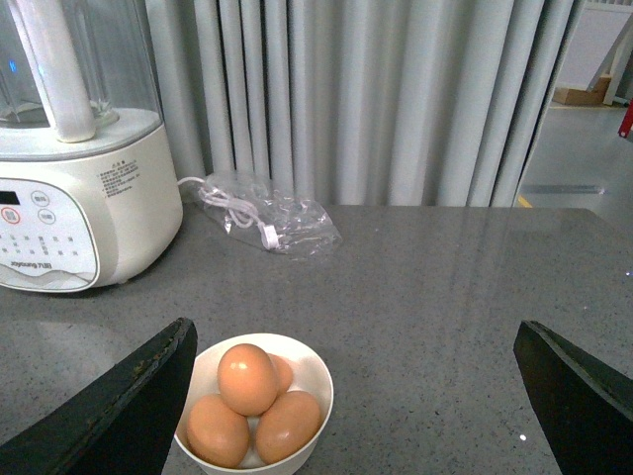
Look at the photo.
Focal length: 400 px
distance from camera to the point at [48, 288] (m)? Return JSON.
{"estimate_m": 0.421}
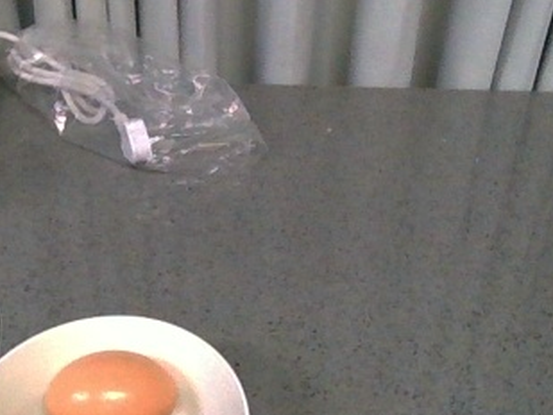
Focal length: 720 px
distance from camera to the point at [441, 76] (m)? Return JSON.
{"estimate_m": 0.706}
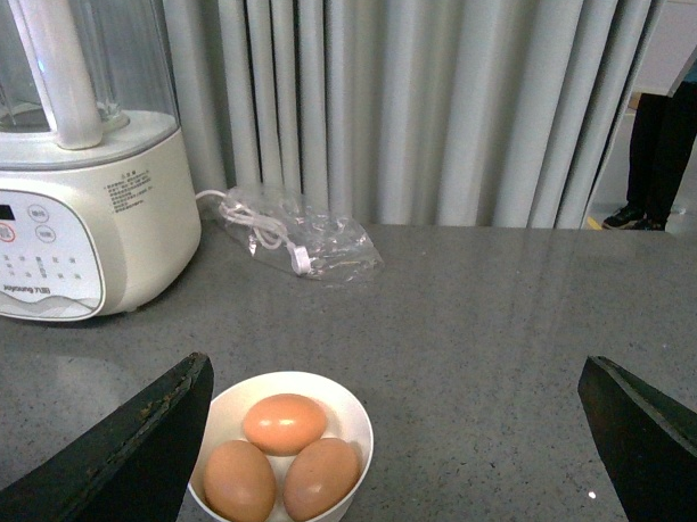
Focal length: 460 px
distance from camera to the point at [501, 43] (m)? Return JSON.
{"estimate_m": 0.542}
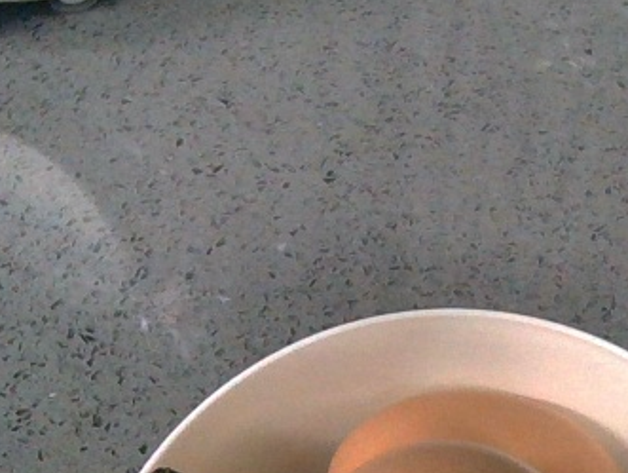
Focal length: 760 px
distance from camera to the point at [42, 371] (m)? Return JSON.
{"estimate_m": 0.199}
